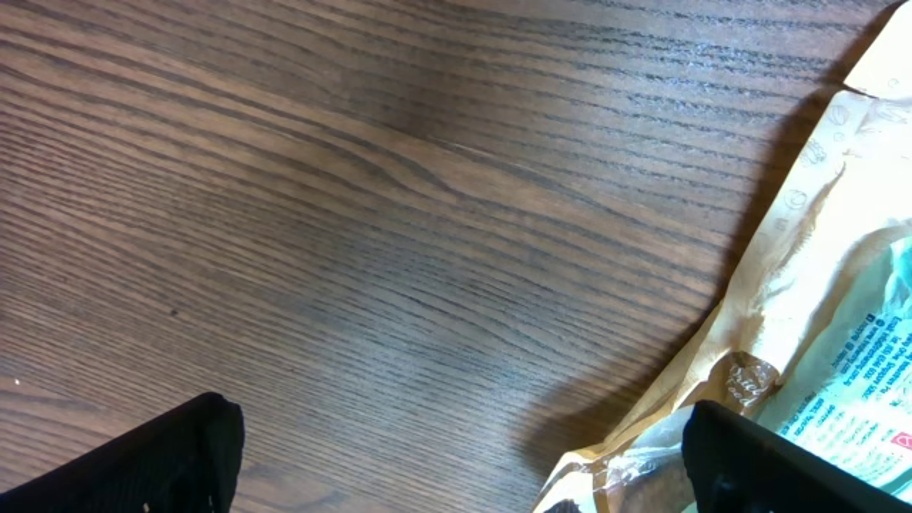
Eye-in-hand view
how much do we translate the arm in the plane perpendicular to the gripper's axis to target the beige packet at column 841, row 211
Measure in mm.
Slide 107 mm to the right and 28 mm up.
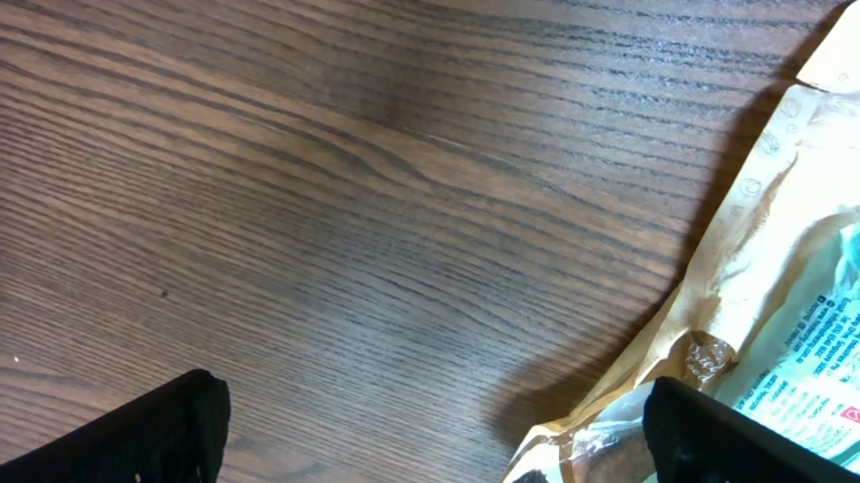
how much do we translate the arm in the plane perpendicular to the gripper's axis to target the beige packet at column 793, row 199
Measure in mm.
Slide 107 mm to the right and 28 mm up.
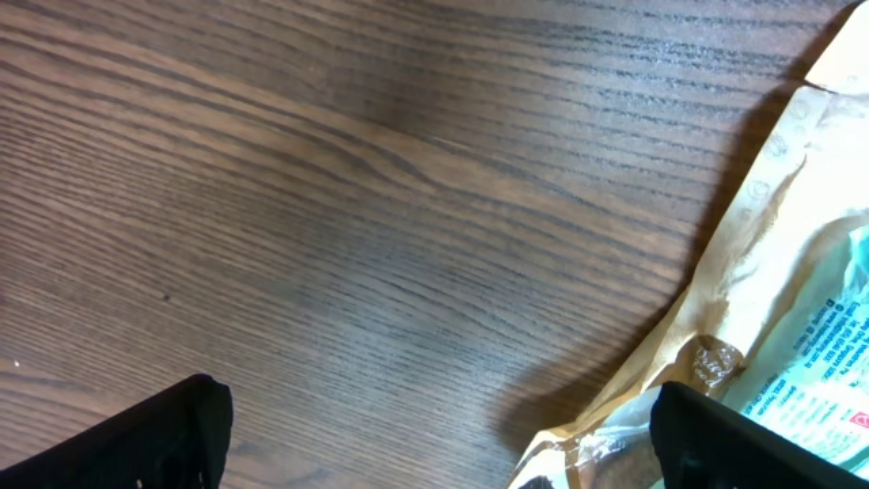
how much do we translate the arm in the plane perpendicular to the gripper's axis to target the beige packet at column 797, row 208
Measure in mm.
Slide 106 mm to the right and 26 mm up.
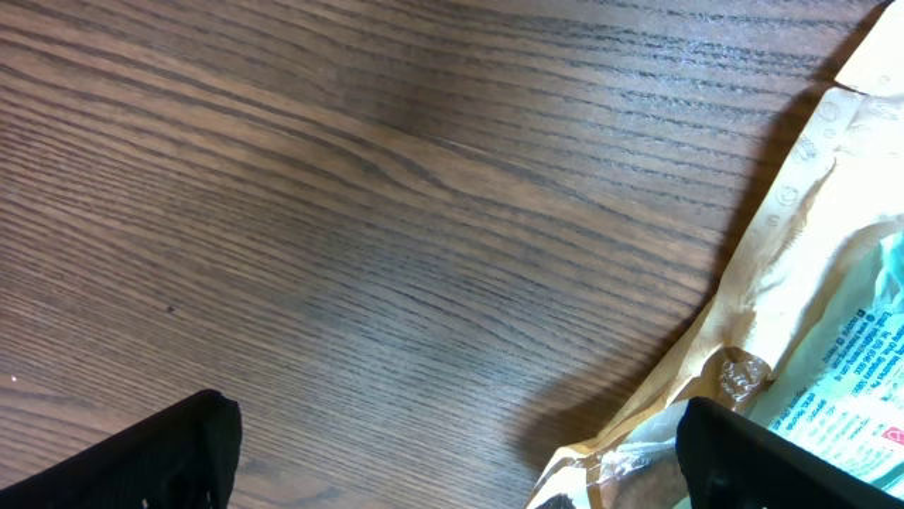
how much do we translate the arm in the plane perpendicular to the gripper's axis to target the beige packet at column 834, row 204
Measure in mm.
Slide 107 mm to the right and 29 mm up.
